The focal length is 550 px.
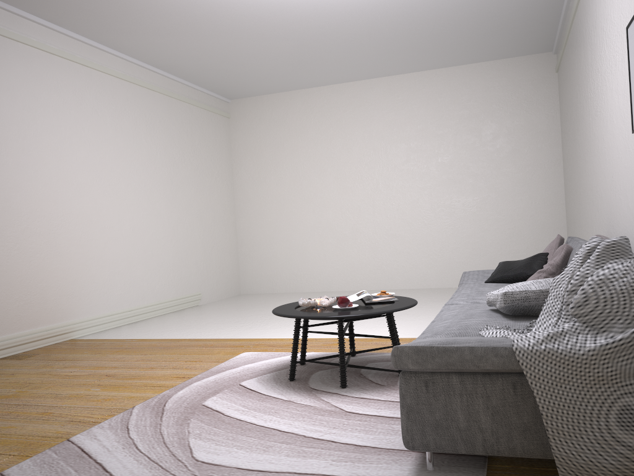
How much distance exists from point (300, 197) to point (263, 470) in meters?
6.80

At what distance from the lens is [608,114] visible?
4020 mm

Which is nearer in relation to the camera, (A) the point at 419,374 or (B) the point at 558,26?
(A) the point at 419,374

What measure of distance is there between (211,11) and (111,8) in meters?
0.94

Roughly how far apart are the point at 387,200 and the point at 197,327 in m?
3.65

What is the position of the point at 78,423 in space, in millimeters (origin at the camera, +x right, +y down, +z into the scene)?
(-1370, 972, 2885)

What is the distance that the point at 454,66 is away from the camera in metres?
7.94

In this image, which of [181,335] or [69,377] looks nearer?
[69,377]

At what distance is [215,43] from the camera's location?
6.39m

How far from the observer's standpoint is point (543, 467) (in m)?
2.03

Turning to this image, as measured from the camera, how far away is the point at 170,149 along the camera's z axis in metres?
7.45

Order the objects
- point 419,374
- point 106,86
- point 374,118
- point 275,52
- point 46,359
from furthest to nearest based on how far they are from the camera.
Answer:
point 374,118 → point 275,52 → point 106,86 → point 46,359 → point 419,374

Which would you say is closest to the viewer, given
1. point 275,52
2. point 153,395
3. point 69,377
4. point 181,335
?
point 153,395

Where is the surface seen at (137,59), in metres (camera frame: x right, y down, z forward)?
(-2.49, -2.21, 6.77)

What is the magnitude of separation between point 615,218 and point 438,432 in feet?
9.07

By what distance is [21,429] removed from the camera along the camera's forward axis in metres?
2.85

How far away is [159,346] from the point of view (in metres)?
4.91

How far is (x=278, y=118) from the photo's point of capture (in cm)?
882

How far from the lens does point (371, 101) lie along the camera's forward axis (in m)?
8.35

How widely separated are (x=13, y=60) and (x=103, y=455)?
4.29 meters

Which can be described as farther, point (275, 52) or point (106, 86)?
point (275, 52)

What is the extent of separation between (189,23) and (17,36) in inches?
63.8

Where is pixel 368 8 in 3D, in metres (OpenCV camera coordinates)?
(0.30, -2.38, 5.69)
